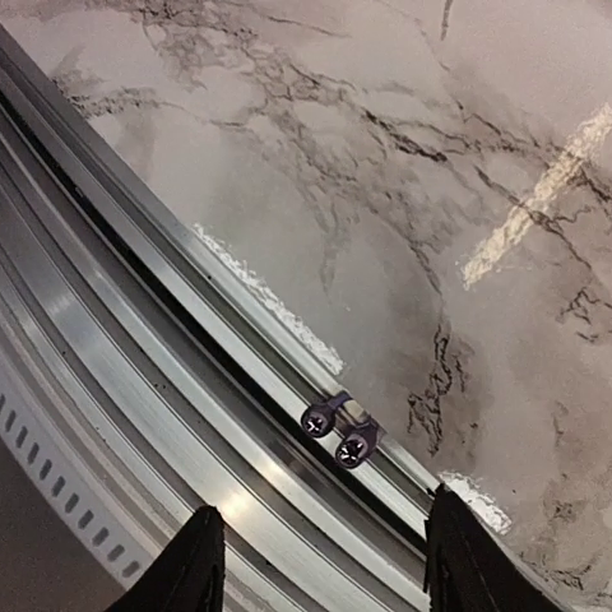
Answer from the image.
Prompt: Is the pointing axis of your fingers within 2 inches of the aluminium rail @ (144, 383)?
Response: nope

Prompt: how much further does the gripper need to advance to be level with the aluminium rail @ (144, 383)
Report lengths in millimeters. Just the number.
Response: 72

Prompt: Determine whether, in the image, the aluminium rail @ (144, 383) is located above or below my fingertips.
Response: above

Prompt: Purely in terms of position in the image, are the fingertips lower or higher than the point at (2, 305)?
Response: lower

